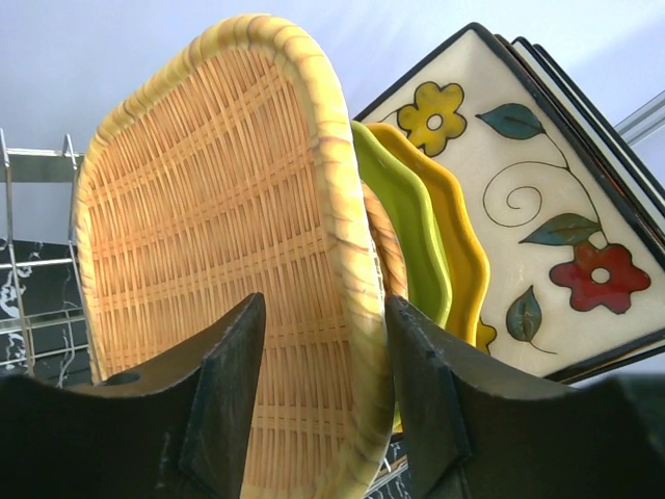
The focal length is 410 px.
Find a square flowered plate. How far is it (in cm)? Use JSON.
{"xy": [572, 241], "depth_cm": 22.2}
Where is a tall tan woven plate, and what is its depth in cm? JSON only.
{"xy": [220, 189], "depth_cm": 18.5}
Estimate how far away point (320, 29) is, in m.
0.39
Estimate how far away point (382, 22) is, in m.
0.39
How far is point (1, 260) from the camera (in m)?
0.52
